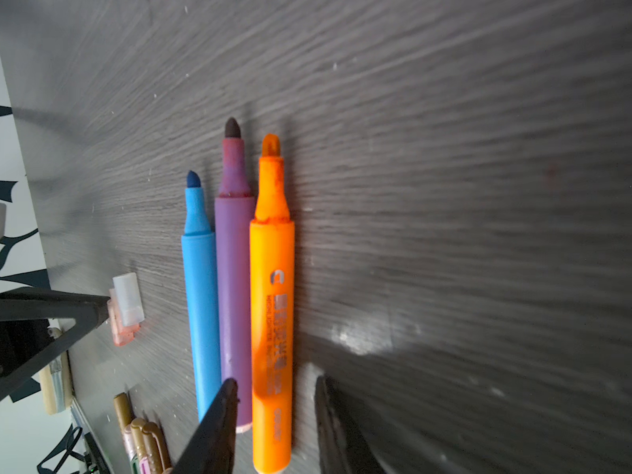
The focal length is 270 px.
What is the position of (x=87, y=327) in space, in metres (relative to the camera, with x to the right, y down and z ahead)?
(-0.173, 0.064, 0.178)

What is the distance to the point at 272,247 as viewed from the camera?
0.273 feet

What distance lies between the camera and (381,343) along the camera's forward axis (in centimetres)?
8.0

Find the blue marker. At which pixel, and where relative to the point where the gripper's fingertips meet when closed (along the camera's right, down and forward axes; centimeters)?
(199, 307), offset (-3.9, -2.1, 2.2)

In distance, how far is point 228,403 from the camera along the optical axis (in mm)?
77

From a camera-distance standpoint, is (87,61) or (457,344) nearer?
(457,344)

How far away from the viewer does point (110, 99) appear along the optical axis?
16.4 cm

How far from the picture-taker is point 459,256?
2.62 inches

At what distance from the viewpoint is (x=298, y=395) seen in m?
0.104

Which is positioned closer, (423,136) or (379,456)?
(423,136)

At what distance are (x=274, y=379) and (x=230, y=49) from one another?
0.375 ft

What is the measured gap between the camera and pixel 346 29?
72 millimetres

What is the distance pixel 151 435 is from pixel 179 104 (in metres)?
0.238

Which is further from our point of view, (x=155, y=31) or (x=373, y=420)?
(x=155, y=31)

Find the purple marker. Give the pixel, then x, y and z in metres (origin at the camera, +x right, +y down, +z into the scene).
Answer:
(235, 287), at (-0.031, 0.018, 0.097)

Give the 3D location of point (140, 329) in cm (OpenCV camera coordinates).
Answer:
(-14.3, 7.0, 19.7)

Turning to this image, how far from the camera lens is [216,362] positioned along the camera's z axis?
0.397 ft

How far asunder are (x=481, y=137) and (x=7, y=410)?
2.997 ft

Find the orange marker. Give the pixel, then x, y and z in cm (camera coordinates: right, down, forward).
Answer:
[272, 328], at (-1.5, 2.9, 8.8)

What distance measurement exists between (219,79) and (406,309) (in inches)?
4.05
